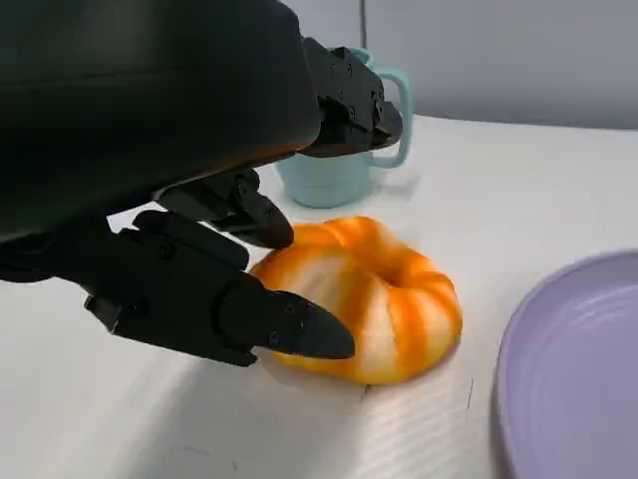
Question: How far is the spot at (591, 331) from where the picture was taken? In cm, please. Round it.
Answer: 19 cm

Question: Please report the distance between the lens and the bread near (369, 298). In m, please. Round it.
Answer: 0.17 m

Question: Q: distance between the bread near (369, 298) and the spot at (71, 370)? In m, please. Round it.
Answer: 0.17 m

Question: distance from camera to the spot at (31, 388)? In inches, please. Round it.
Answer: 8 in

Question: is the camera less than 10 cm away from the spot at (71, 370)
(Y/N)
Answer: N

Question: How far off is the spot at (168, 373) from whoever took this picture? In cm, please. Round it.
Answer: 20 cm

